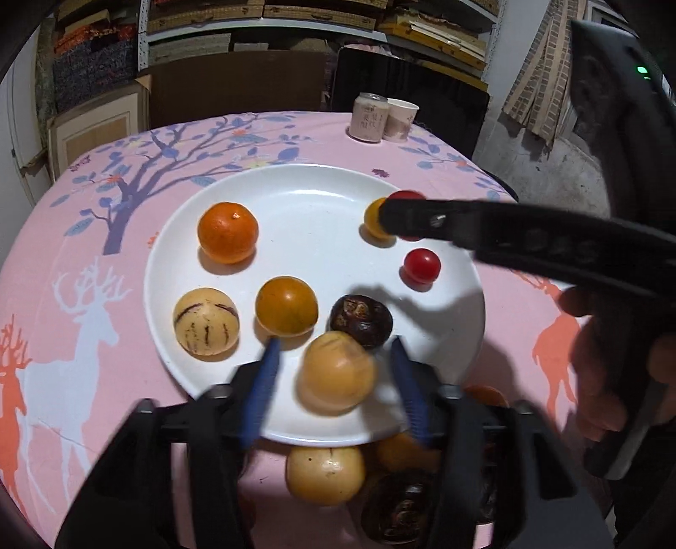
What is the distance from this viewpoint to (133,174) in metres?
0.27

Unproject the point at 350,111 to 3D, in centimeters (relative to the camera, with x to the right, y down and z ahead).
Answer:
(8.1, -81.0, 107.5)

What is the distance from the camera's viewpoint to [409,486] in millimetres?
85

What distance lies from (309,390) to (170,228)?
15.7 centimetres

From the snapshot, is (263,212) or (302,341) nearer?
(302,341)

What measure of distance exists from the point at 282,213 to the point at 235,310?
0.13 m

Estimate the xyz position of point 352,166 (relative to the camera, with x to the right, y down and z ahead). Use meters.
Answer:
(0.027, -0.166, 0.359)

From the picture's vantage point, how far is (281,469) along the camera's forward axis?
118mm

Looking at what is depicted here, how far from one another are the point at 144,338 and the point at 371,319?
161mm

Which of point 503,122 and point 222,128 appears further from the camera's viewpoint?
point 503,122

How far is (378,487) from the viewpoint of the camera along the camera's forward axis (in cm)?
8.9

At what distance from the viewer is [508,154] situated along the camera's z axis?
1217 millimetres

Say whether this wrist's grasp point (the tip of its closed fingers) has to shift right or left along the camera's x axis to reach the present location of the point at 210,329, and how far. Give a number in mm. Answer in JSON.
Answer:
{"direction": "left", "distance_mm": 66}

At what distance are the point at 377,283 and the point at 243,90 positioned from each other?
47.04 inches

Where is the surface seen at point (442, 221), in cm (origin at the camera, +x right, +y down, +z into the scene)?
(4.3, -2.3, 9.6)

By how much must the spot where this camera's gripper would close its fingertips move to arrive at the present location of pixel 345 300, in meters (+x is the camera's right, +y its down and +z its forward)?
(0.008, -0.020, 0.035)

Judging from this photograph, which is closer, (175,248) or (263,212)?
(175,248)

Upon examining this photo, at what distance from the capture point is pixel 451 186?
37.3 centimetres

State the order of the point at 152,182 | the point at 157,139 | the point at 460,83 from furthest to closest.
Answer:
the point at 460,83 > the point at 157,139 > the point at 152,182

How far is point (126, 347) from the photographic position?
0.14 m

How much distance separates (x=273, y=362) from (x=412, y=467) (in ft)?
0.29

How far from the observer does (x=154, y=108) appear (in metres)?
0.78

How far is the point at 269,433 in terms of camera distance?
0.10 m

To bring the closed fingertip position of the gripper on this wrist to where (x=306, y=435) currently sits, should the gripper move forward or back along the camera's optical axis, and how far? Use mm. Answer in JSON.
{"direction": "back", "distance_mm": 25}

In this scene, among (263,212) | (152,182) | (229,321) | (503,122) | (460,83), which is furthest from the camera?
(503,122)

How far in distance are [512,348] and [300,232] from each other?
228 mm

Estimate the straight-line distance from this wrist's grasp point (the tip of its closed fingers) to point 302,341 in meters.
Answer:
0.04
